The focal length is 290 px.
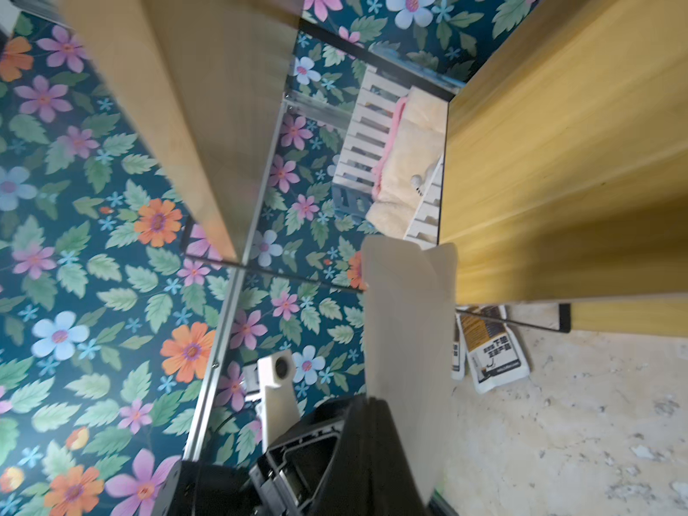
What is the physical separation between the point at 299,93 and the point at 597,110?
0.763 meters

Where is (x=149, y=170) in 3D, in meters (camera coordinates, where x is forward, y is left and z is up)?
(0.707, 0.456, 0.194)

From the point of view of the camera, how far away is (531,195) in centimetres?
17.0

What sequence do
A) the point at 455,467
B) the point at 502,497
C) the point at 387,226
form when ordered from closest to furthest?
1. the point at 502,497
2. the point at 455,467
3. the point at 387,226

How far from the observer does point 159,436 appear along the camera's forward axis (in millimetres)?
659

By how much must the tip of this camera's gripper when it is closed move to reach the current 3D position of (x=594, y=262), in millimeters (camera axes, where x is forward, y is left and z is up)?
(32, -111, 47)

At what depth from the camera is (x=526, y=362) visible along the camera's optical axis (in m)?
0.347

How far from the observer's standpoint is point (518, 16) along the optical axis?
47.2cm

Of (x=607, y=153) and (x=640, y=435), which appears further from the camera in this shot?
(x=640, y=435)

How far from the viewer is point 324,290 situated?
2.618 feet

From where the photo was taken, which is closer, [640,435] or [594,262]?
[594,262]

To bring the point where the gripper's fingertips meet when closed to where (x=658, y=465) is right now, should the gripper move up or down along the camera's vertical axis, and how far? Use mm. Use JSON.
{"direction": "down", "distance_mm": 106}

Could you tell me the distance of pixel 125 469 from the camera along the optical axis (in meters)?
0.633

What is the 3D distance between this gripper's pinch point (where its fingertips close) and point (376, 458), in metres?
0.028

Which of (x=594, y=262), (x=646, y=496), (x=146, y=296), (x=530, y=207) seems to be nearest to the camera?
(x=594, y=262)

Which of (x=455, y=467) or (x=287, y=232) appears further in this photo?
(x=287, y=232)

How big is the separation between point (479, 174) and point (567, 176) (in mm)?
78

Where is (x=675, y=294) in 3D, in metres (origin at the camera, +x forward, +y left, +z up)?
(0.101, -0.124, -0.013)

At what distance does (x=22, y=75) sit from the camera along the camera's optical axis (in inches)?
25.94

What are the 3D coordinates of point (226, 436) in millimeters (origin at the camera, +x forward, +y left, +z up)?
(701, 271, -388)

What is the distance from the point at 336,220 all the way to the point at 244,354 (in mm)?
399

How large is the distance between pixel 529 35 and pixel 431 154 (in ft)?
1.023

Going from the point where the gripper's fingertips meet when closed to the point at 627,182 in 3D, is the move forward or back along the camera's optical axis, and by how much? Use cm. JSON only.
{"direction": "forward", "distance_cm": 2.3}

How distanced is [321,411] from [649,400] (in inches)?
11.21

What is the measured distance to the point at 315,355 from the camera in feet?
2.559

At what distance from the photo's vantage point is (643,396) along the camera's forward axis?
0.769 feet

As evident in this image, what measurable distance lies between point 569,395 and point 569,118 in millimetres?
274
